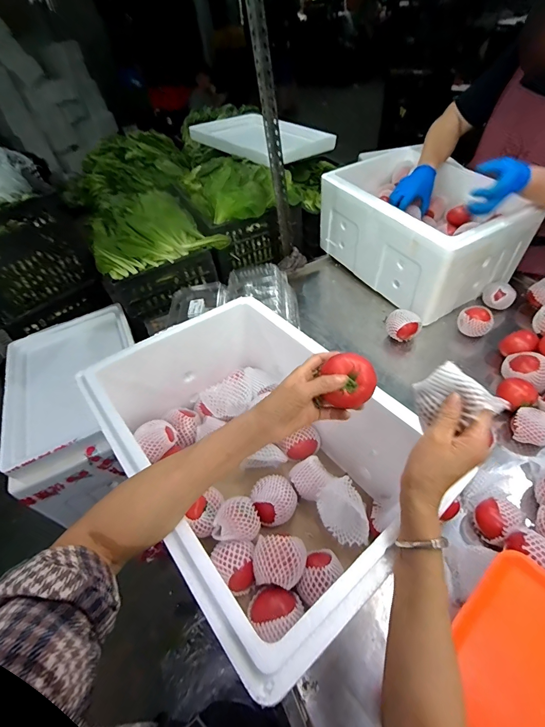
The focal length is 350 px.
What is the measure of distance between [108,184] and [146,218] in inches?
17.83

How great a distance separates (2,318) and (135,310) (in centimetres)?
35.0

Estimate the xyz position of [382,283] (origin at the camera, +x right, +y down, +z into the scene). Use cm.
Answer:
(32.1, -23.4, 102.7)

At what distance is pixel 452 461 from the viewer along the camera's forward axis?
0.338 meters

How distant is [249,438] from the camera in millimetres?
396

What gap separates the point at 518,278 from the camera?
108.3 centimetres

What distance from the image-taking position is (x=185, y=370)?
68.3 centimetres

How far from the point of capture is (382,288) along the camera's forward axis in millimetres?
1030

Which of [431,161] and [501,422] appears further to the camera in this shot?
[431,161]

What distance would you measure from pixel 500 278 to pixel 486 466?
22.77 inches

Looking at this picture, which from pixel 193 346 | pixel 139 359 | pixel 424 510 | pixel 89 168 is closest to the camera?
pixel 424 510

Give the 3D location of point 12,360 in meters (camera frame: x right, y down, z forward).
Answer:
(-0.686, -0.009, 0.925)

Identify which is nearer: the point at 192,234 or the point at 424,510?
the point at 424,510

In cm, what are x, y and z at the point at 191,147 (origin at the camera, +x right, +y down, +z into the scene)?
(-36.8, -98.0, 159.6)

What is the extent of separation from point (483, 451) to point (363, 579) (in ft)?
0.573

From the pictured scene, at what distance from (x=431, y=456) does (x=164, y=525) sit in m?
0.281

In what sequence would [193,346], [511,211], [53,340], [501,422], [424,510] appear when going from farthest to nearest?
[53,340]
[511,211]
[501,422]
[193,346]
[424,510]

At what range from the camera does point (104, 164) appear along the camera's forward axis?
4.979ft

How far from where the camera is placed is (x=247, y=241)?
3.857 ft

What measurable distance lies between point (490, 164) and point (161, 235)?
0.844 metres

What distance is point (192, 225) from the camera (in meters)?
1.080

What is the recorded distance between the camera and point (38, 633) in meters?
0.246
